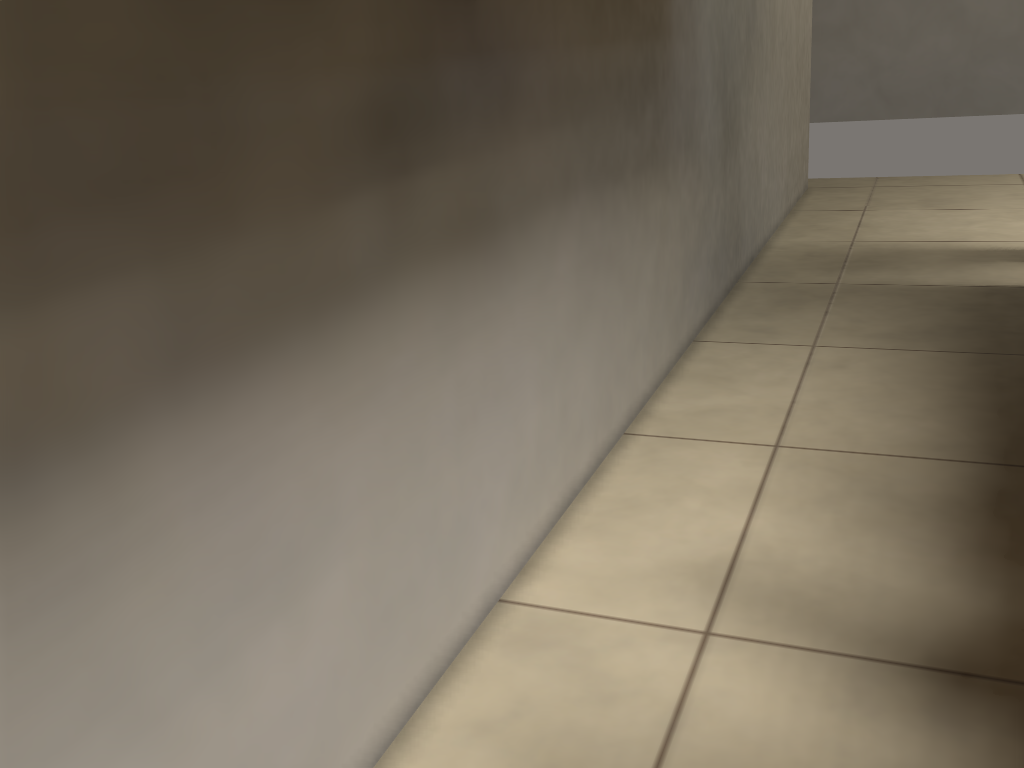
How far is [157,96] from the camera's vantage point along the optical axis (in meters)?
0.672

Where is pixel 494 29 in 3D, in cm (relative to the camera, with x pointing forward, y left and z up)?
(117.8, 2.1, 43.3)

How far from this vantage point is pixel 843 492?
1.521 m

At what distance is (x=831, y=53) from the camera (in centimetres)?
713.5

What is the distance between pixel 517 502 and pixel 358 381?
18.25 inches

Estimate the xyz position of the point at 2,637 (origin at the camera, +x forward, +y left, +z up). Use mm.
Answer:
(582, 307, -153)

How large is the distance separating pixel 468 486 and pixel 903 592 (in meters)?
0.579

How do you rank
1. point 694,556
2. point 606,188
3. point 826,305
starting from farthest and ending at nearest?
point 826,305, point 606,188, point 694,556

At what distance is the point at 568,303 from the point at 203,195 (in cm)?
82.9

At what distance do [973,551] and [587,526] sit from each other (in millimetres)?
541

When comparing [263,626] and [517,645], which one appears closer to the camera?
[263,626]

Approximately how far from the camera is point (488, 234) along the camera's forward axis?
119.8cm

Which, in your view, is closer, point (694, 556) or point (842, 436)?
point (694, 556)

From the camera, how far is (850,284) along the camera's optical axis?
2727 mm

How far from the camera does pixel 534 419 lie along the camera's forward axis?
54.40 inches

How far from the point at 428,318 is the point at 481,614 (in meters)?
0.417

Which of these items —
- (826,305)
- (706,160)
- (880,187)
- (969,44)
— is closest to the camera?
(706,160)

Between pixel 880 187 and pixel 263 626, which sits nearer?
pixel 263 626

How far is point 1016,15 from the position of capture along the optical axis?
260.57 inches

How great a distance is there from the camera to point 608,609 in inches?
49.52

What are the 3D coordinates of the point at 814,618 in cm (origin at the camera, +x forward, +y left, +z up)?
(120.4, -37.8, -29.3)

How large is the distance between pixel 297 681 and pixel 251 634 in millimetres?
92

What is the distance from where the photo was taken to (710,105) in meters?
2.357
